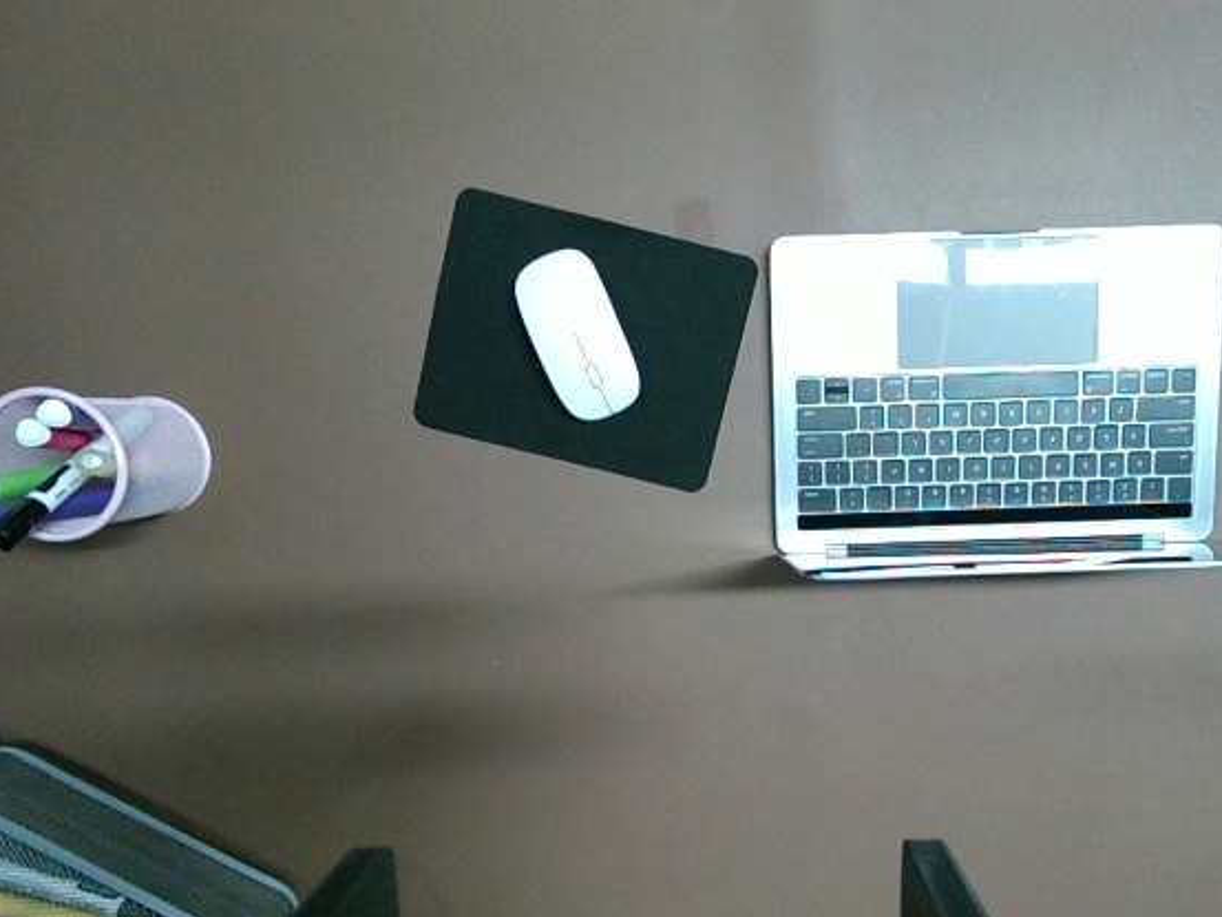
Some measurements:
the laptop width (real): 30.1 centimetres
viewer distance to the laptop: 57.6 centimetres
